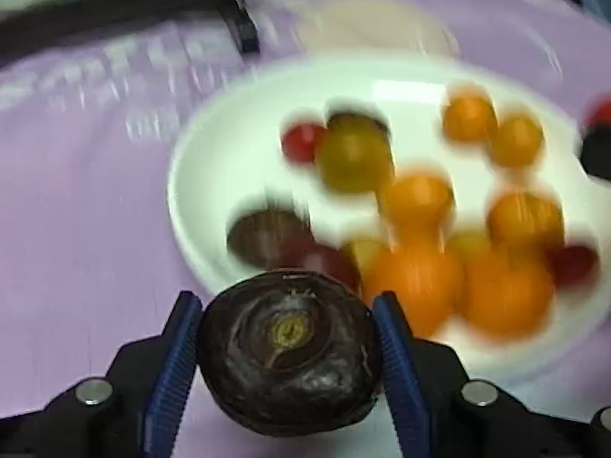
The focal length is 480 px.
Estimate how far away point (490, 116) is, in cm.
28.7
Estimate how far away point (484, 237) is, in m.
0.217
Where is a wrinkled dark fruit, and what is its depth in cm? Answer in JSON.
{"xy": [289, 365], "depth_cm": 10.2}
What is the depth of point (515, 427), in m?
0.068
